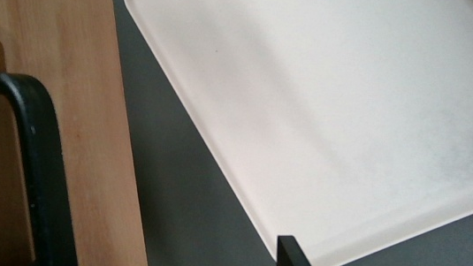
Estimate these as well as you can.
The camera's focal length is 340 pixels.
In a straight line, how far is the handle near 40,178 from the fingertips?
Approx. 6.8 cm

